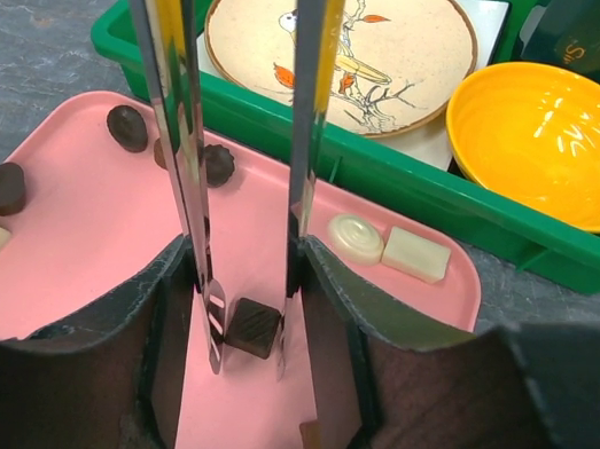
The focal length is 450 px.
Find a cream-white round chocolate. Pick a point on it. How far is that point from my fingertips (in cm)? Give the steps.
Where the fingertips would meet: at (248, 246), depth ~ 14.9 cm
Cream-white round chocolate: at (356, 239), depth ~ 27.0 cm
Forward = object depth - fingertip depth = 27.0 - 14.9 = 12.1 cm
Right of the fingertips ~ 6.4 cm
Down from the fingertips ~ 1.3 cm
Distance = sqrt(forward**2 + right**2 + down**2) = sqrt(12.1**2 + 6.4**2 + 1.3**2) = 13.7 cm
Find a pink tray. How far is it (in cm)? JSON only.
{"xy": [99, 217], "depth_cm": 29.0}
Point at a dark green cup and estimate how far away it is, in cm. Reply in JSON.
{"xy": [573, 28], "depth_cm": 28.2}
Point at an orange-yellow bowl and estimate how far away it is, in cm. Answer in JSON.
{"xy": [535, 131], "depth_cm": 29.4}
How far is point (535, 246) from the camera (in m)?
0.246
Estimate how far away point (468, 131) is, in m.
0.289
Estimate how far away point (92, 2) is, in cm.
40.6
